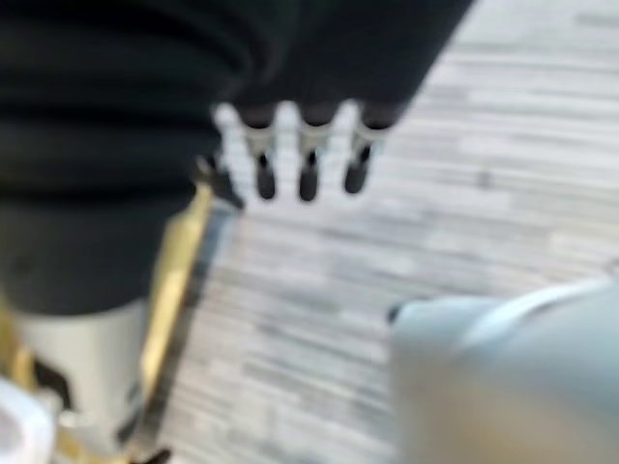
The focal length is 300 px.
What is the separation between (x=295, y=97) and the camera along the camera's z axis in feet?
0.31

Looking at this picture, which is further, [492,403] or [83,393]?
[492,403]

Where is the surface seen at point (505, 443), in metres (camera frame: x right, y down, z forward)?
(0.112, 0.105, 0.162)

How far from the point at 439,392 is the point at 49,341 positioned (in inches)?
8.75

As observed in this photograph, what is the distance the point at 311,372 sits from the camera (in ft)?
1.89

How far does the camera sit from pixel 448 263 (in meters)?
0.54

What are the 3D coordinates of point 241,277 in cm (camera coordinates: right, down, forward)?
(-11.5, 6.6, 64.2)

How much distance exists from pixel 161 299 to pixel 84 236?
20.72 inches

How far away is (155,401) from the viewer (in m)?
0.64

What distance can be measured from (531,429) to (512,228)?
467 mm

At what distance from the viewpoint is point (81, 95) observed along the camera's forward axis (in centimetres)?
5.3

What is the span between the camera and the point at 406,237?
1.869 ft

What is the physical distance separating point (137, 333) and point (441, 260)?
1.765 feet

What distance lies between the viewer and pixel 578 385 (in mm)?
137

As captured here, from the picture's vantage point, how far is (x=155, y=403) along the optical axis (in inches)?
24.98

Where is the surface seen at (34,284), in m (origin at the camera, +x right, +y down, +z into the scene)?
(-0.069, 0.010, 0.081)

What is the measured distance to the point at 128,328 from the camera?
0.353 ft

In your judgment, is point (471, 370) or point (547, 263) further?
point (547, 263)

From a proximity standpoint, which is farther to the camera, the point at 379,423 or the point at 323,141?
the point at 379,423

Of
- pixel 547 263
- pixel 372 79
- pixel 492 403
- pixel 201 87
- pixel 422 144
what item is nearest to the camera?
pixel 201 87

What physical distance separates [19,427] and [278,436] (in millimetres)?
391

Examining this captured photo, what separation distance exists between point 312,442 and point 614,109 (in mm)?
786

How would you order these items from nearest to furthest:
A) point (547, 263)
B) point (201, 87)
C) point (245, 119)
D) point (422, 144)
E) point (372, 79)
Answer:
point (201, 87), point (372, 79), point (245, 119), point (547, 263), point (422, 144)
